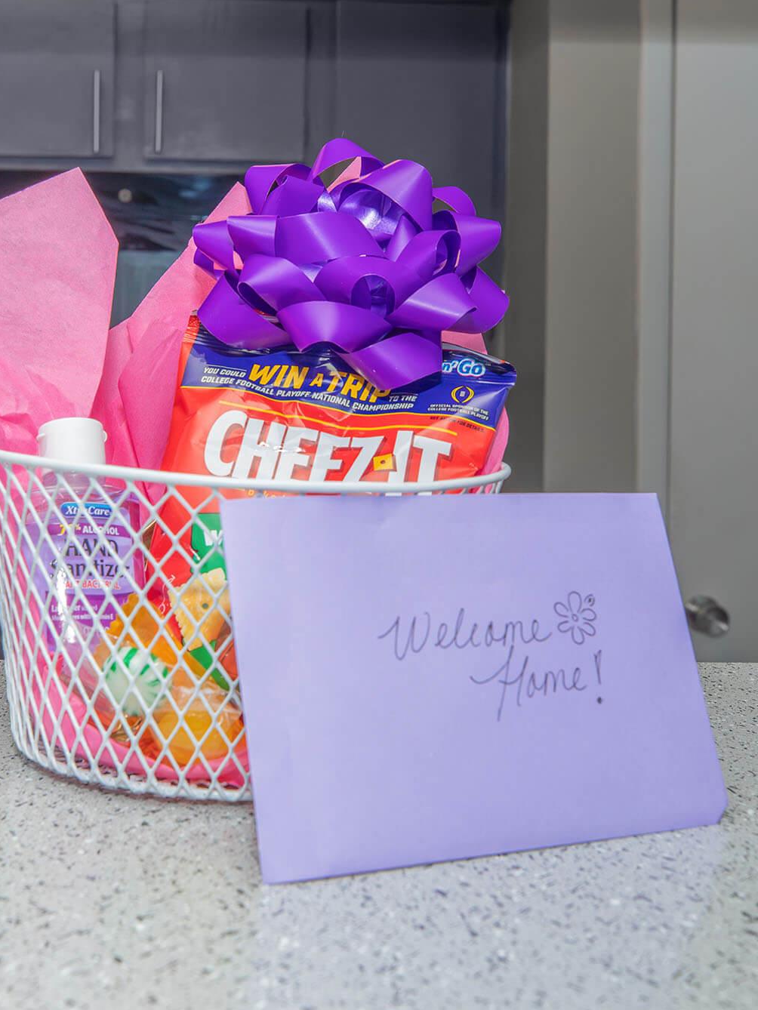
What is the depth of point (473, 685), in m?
0.349
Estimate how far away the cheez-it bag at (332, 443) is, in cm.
39.3
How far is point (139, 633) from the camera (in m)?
0.364
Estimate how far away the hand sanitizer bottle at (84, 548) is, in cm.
37.2
